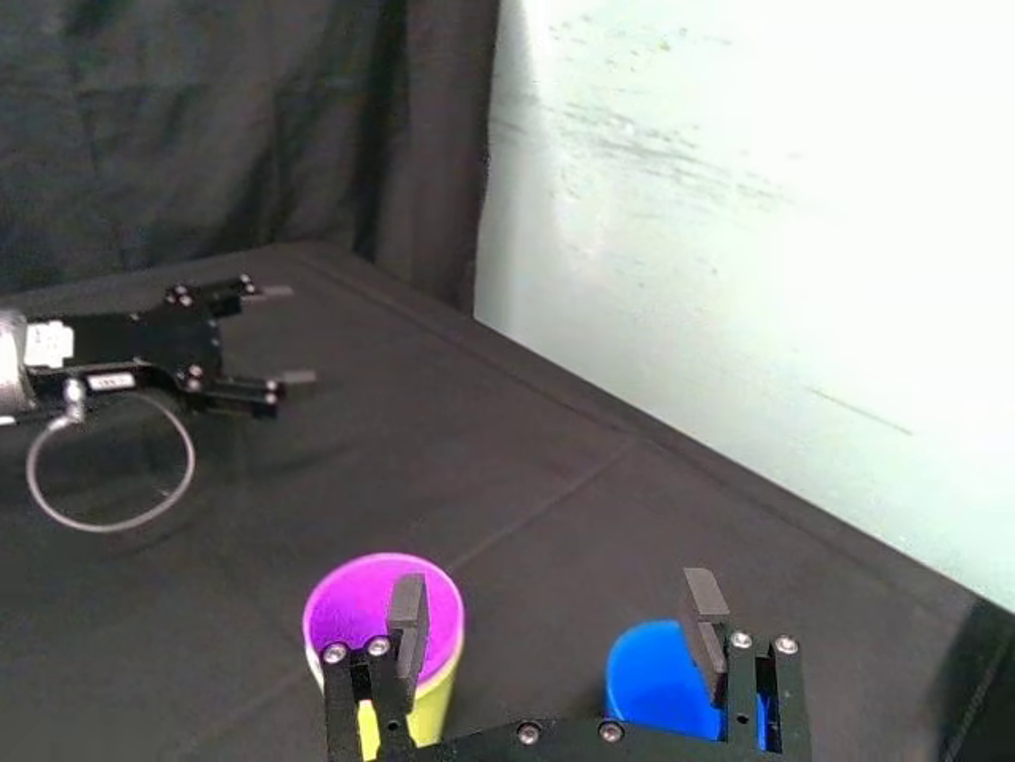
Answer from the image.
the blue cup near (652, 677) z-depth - 29 centimetres.
